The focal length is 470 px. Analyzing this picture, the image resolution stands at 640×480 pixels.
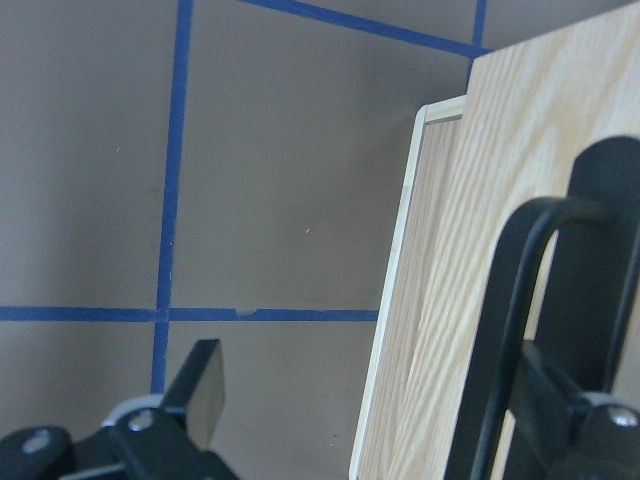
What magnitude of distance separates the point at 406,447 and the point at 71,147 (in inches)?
11.73

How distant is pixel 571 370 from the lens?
0.481ft

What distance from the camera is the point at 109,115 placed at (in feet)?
1.038

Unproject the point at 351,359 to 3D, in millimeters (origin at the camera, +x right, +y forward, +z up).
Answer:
(20, 404, -105)

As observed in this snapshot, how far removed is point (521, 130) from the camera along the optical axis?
0.233m

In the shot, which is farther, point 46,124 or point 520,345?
point 46,124

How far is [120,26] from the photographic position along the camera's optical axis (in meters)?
0.311

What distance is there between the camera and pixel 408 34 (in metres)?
0.377

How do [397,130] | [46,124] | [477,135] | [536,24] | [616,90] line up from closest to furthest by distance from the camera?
[616,90] < [477,135] < [46,124] < [397,130] < [536,24]

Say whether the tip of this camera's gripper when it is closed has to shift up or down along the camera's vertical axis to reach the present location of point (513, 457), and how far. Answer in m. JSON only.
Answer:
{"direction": "down", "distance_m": 0.031}

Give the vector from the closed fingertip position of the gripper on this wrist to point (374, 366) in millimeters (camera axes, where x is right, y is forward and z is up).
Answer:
(28, 241, -71)

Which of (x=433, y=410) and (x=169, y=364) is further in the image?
(x=169, y=364)

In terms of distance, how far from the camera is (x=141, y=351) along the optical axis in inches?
13.61

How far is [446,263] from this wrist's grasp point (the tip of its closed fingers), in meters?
0.134

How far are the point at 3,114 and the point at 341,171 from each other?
23.3 cm

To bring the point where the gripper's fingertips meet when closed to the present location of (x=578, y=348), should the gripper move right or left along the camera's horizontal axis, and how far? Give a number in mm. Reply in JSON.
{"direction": "right", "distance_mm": 66}

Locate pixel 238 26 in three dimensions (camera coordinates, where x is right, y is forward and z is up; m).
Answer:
(-0.064, 0.335, 0.152)

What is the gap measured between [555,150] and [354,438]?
1.009 ft

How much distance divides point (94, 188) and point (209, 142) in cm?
8.4

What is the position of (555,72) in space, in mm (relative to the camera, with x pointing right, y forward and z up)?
(107, 220, 78)

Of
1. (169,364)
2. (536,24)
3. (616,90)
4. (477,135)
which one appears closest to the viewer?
(616,90)

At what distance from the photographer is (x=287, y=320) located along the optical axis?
378mm

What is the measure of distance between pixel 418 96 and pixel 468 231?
6.91 inches

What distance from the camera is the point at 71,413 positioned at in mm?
336

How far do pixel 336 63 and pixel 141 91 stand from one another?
0.145m

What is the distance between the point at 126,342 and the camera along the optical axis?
0.341m

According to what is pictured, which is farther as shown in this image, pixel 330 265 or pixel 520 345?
pixel 330 265
